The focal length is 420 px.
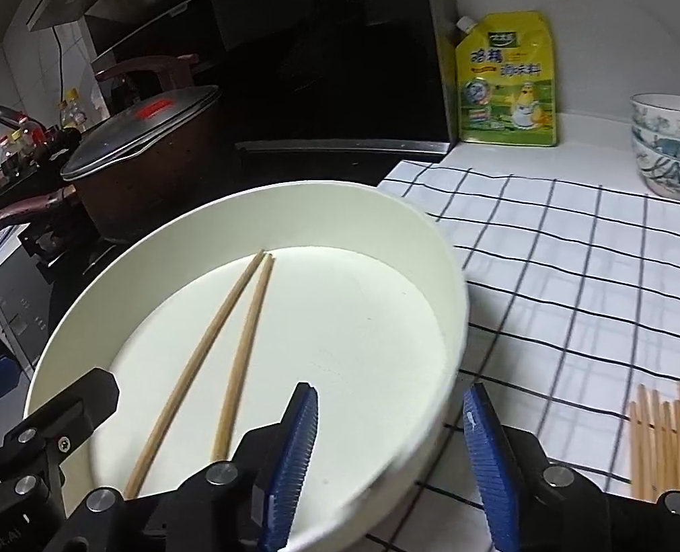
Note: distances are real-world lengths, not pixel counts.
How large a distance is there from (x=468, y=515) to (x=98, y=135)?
439mm

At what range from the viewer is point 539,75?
42.1 centimetres

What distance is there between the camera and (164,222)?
374mm

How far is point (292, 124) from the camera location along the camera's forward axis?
62.2 centimetres

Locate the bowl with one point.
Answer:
(442,273)

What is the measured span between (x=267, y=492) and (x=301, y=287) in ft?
0.800

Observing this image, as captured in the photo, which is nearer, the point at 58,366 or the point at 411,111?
the point at 58,366

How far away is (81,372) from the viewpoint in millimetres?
270

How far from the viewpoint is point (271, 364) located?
10.24 inches

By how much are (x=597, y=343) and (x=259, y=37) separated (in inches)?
23.06

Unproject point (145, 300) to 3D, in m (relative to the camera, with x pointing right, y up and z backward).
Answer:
(-0.171, -0.019, -0.334)

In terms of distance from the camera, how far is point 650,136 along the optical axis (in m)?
0.299

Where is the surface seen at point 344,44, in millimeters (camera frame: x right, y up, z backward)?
(-3, 304, -482)

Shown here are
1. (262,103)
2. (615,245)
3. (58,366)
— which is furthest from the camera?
(262,103)

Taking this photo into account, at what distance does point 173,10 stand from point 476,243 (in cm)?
65.8

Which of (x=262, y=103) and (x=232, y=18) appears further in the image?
(x=262, y=103)

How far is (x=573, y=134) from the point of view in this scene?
1.463ft

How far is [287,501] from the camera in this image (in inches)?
3.05
